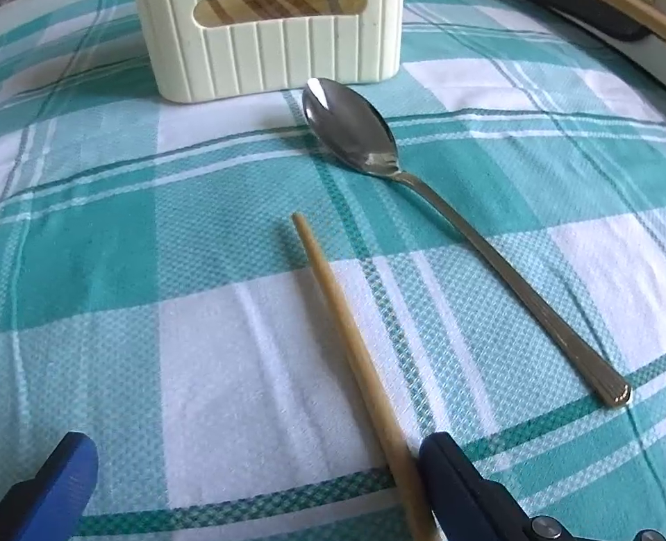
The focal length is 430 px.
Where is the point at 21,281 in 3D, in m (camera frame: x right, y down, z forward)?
(-0.134, 0.001, 0.151)

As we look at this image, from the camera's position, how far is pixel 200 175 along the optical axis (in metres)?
0.196

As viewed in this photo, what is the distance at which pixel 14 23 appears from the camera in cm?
44.4

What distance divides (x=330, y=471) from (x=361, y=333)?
0.153ft

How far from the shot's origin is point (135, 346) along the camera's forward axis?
135 millimetres

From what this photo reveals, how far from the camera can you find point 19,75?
0.322 meters

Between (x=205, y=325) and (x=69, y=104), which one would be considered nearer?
(x=205, y=325)

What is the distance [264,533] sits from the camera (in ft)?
0.326

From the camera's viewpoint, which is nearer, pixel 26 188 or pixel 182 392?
pixel 182 392

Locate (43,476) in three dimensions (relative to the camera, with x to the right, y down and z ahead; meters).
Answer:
(-0.066, 0.047, 0.074)

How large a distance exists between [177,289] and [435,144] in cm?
15.2

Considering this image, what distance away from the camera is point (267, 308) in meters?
0.147

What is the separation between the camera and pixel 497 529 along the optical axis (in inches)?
2.77

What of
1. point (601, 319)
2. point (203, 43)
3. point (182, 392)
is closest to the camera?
point (182, 392)

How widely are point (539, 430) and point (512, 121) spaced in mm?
196

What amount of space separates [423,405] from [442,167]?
0.125 m

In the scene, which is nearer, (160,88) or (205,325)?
(205,325)

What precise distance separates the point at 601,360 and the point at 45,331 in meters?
0.213

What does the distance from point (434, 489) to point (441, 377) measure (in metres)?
0.040

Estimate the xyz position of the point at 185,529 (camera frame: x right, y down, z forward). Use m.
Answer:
(-0.039, 0.072, 0.098)

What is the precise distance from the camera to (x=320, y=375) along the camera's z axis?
131 mm

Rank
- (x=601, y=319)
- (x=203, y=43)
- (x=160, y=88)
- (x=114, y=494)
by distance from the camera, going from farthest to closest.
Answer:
(x=160, y=88), (x=203, y=43), (x=601, y=319), (x=114, y=494)

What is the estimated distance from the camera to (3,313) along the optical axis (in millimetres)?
140
